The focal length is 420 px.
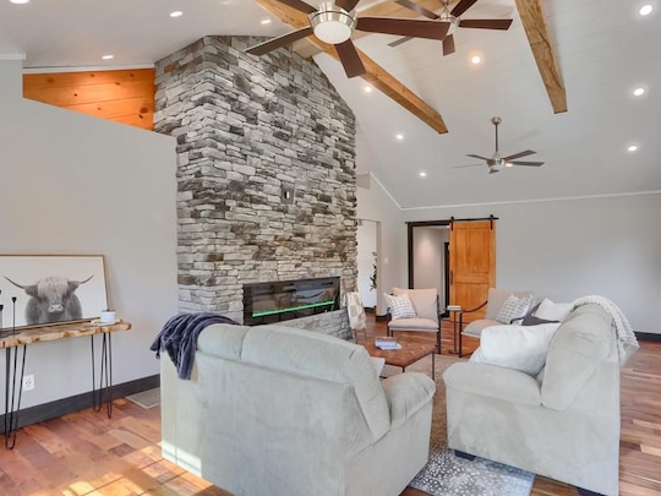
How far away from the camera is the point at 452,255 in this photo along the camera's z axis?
8.50 meters

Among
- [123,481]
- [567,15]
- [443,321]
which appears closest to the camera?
[123,481]

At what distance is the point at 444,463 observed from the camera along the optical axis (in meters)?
2.72

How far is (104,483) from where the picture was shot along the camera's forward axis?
2559mm

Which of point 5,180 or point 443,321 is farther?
point 443,321

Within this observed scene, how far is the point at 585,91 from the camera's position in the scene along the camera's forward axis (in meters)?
5.02

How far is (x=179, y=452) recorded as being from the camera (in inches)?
104

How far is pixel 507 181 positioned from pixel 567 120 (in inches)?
71.0

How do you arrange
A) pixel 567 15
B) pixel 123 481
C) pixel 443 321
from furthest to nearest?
pixel 443 321 > pixel 567 15 > pixel 123 481

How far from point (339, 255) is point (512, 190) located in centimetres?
357

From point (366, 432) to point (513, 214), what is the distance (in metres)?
6.96

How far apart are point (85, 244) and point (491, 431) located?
3.58 meters

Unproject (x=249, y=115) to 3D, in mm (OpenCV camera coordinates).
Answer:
(-925, -1506, 4774)

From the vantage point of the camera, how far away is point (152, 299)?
4267mm

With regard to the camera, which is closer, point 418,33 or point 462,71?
point 418,33

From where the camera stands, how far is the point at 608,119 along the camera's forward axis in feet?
17.7

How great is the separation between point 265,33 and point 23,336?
12.4 ft

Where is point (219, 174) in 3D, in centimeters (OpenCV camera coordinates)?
(-116, -77, 441)

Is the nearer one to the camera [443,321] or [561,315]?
[561,315]

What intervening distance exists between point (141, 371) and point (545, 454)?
359 centimetres

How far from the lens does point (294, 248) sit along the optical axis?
17.7 ft

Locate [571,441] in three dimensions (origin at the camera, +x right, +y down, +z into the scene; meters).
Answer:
(1.37, 1.10, 2.37)

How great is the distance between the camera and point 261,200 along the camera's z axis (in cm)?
491
